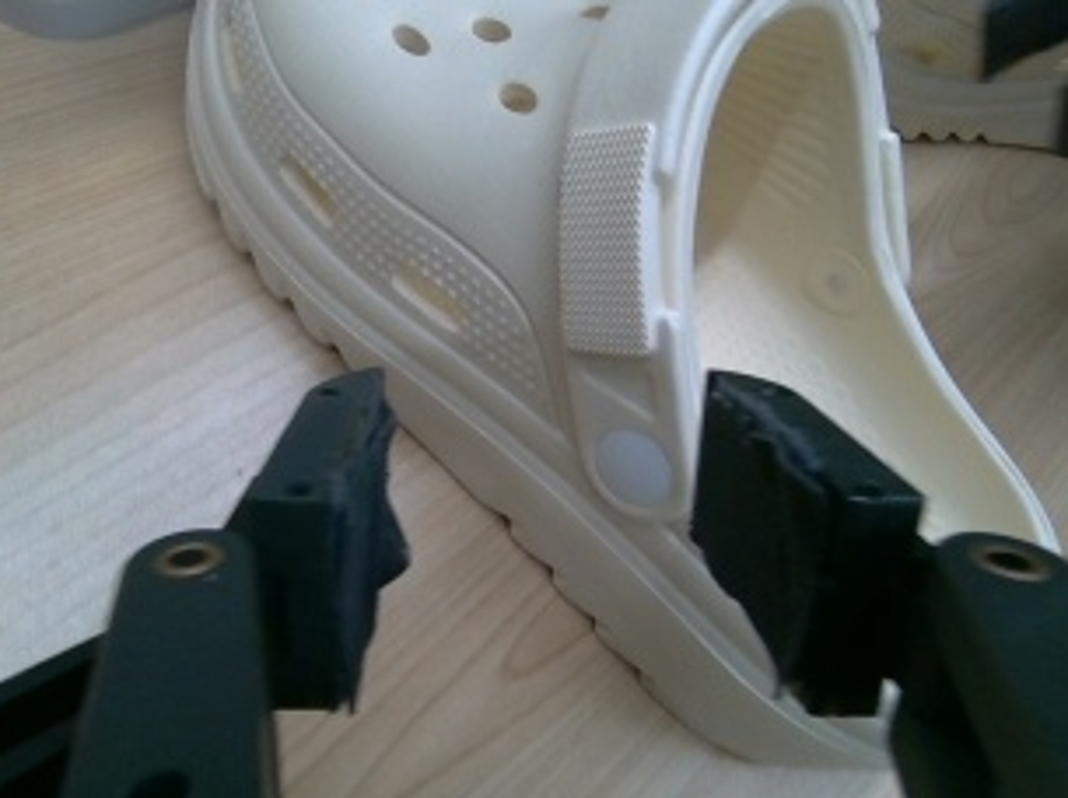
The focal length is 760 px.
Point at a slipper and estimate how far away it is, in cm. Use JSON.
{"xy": [558, 197], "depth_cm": 13.4}
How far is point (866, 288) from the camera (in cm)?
16.9
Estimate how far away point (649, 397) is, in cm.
12.8
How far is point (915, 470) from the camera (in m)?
0.175
